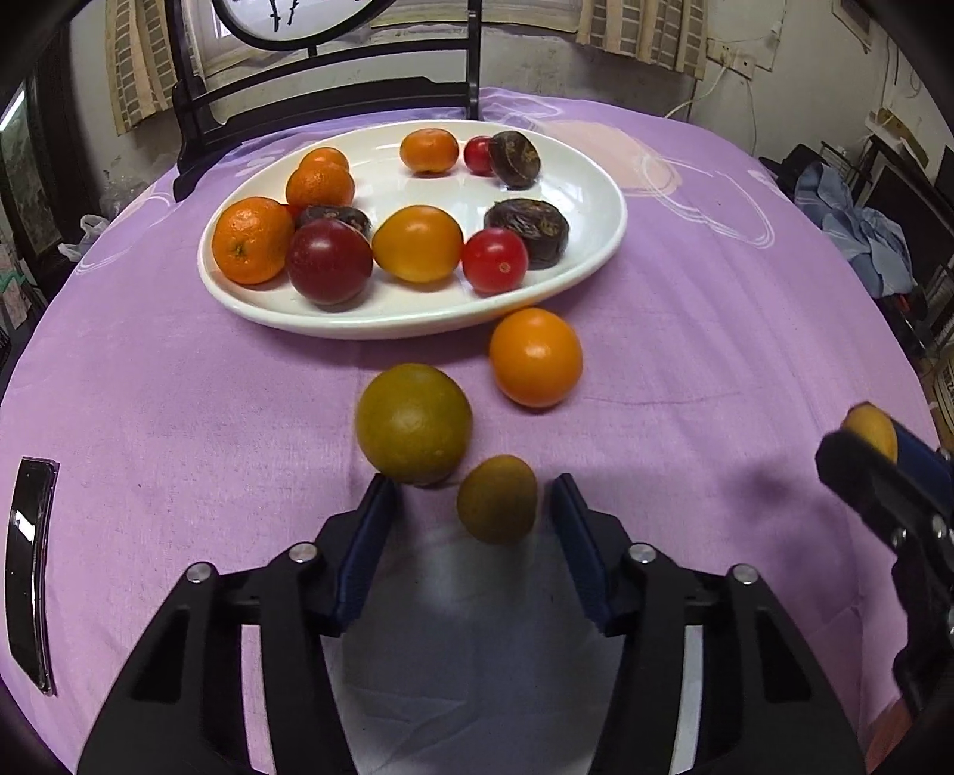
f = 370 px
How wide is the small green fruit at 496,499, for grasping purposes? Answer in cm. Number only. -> 2.4
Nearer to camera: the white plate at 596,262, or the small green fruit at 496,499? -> small green fruit
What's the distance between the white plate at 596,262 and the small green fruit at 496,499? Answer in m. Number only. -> 0.101
